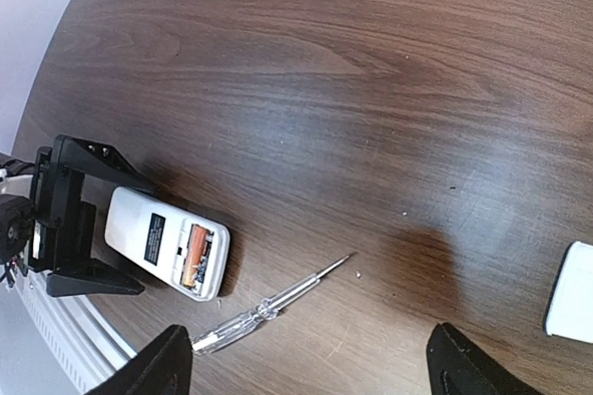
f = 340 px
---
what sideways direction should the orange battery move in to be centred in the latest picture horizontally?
right
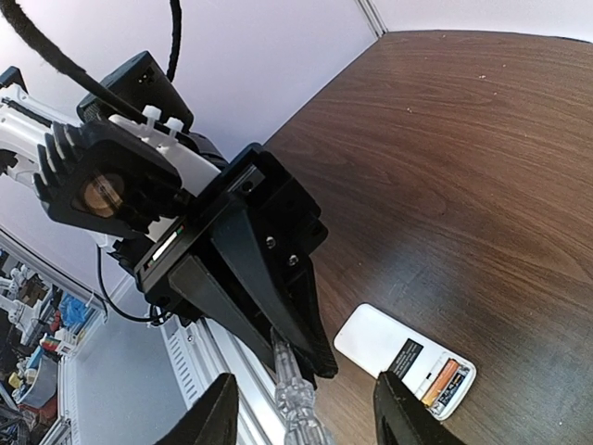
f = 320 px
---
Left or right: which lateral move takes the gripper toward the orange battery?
right
